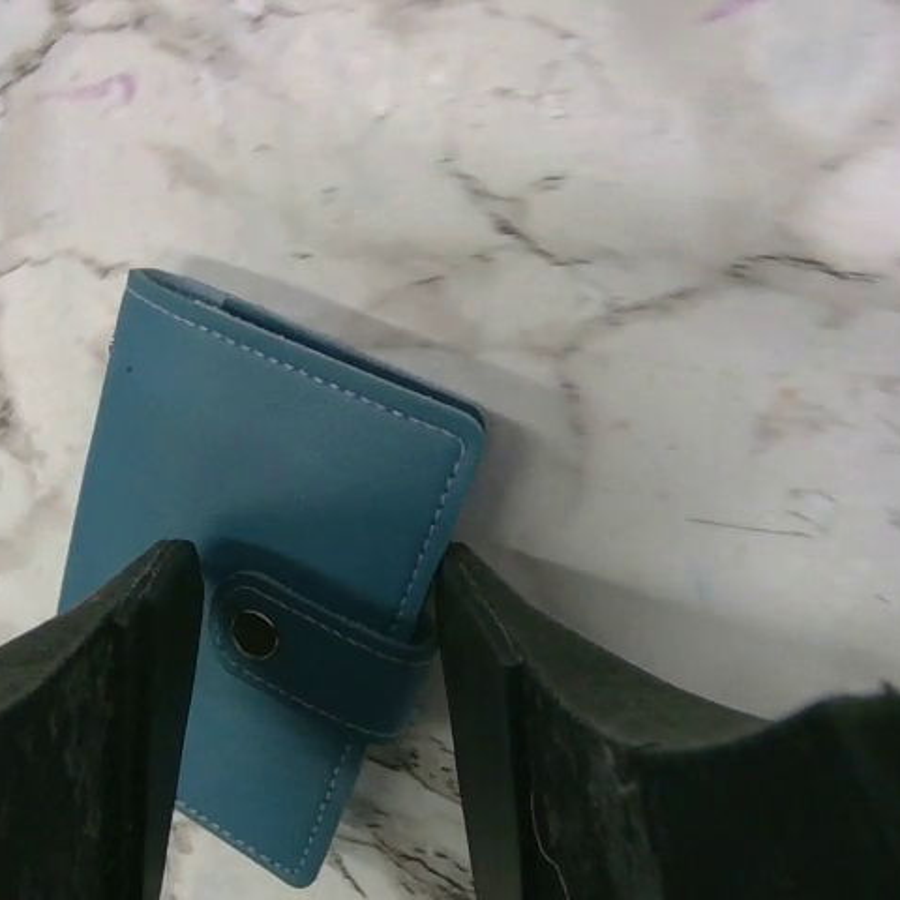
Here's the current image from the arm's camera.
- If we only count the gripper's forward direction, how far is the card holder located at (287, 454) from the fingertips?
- around 1.1 cm
